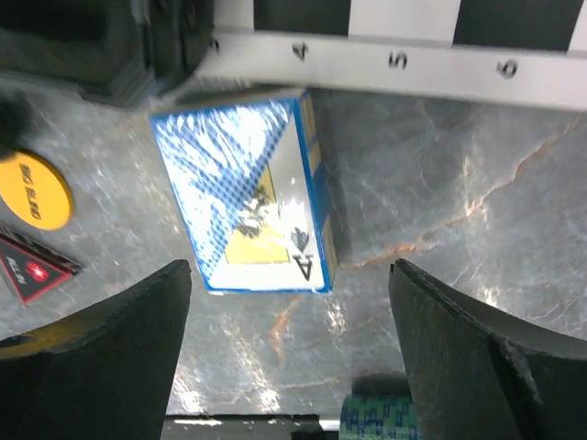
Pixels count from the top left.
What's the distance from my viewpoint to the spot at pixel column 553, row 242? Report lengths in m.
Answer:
The depth is 0.168 m.
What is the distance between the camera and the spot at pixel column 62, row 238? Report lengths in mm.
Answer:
Close to 241 mm.
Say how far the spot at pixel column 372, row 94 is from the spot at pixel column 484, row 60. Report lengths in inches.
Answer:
Looks like 1.6 in.
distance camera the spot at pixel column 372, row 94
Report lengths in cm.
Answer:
Somewhere near 15.6 cm.
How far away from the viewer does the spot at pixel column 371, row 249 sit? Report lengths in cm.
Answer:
It's about 19.1 cm away.
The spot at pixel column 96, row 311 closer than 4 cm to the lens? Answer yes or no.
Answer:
no
